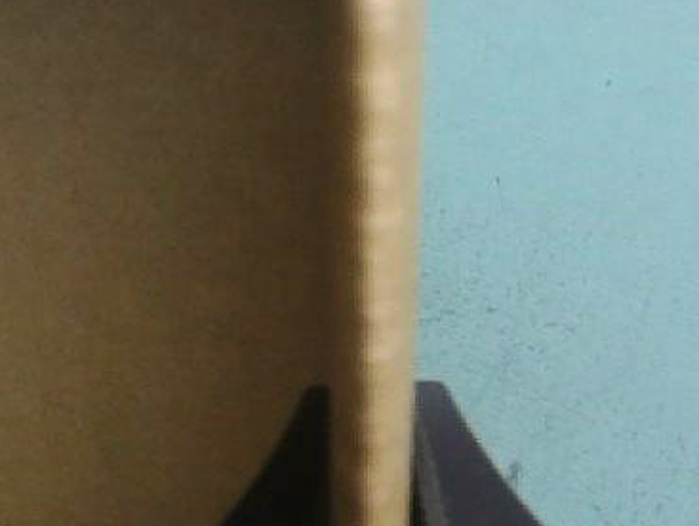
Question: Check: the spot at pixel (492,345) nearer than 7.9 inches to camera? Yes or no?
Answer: No.

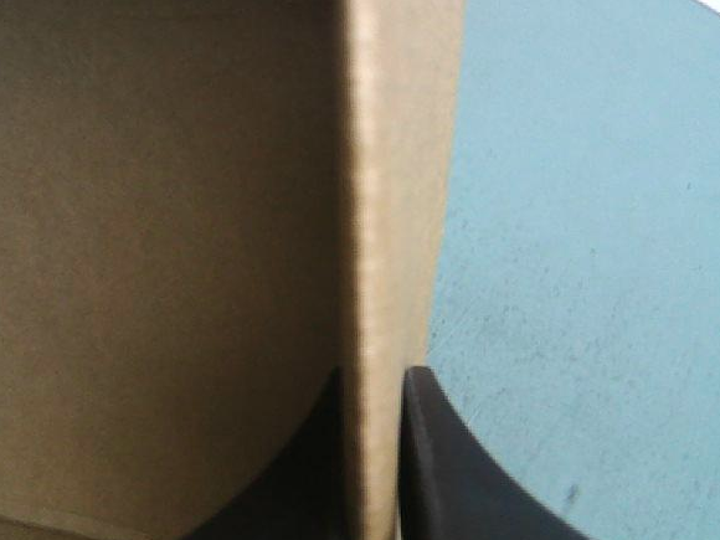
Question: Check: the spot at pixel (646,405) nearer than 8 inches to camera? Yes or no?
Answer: No.

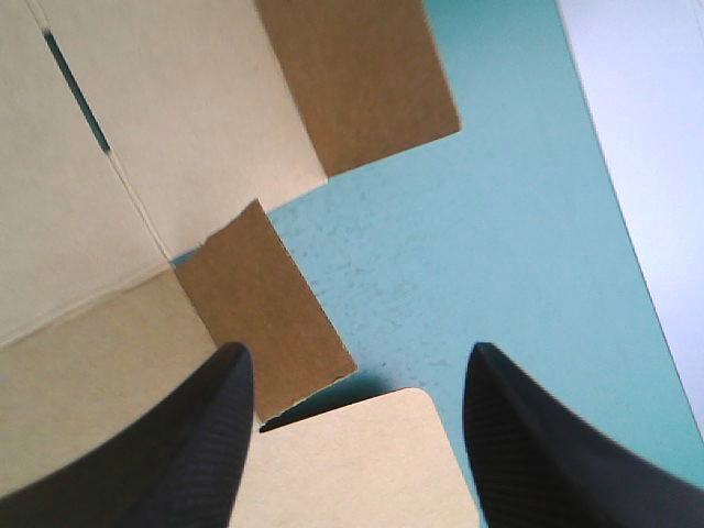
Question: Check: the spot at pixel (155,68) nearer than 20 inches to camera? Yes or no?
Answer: Yes.

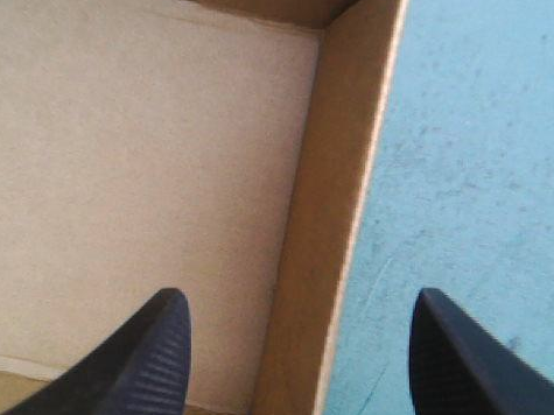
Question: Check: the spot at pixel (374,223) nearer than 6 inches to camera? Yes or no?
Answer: No.

